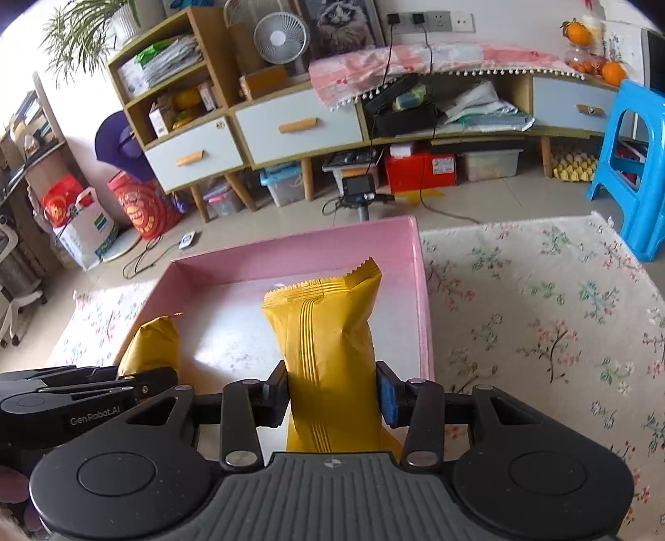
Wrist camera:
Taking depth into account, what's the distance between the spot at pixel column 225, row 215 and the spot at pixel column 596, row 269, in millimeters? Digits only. 1180
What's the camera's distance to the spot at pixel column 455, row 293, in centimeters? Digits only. 23.5
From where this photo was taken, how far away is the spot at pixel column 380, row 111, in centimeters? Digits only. 76.6
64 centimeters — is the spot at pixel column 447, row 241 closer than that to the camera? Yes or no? Yes.
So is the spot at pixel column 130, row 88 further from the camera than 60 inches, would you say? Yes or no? No.
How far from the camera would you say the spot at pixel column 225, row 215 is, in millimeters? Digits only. 1139
